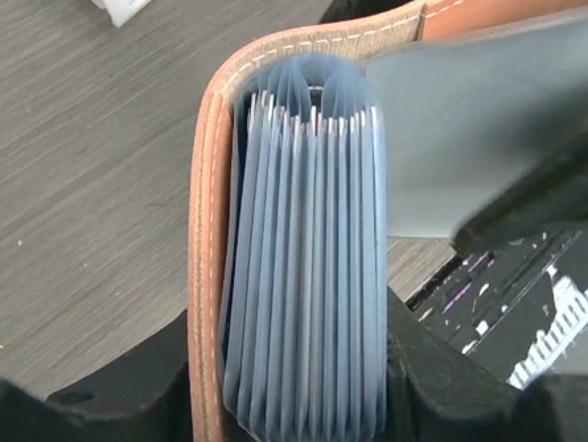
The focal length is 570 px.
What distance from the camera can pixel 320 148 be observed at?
8.9cm

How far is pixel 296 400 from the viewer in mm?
77

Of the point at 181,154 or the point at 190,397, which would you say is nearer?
the point at 190,397

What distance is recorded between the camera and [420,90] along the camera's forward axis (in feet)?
0.37

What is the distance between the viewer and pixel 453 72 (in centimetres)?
11.2

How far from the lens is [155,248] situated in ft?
1.38

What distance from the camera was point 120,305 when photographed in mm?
408

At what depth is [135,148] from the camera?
0.43m

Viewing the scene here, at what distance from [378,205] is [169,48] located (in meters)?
0.40

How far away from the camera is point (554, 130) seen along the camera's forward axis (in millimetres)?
141

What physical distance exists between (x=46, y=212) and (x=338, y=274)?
367 mm

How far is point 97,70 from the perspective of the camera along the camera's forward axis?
42.8 cm

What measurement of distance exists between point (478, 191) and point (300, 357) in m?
0.10

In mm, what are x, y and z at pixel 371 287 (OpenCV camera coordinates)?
(11, 10, 83)

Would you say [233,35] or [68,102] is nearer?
[68,102]

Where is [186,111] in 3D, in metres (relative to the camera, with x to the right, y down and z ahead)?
(-0.083, -0.085, 0.445)

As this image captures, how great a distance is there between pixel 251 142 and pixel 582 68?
7.8 centimetres

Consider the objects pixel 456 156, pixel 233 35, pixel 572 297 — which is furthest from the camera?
pixel 572 297

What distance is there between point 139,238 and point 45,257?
0.06 metres

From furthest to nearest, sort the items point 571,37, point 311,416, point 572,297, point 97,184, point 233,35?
point 572,297 > point 233,35 > point 97,184 > point 571,37 > point 311,416

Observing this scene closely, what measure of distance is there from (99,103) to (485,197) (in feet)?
1.11

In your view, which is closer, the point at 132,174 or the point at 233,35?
the point at 132,174

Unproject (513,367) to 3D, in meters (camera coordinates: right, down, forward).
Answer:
(0.194, 0.129, 0.500)
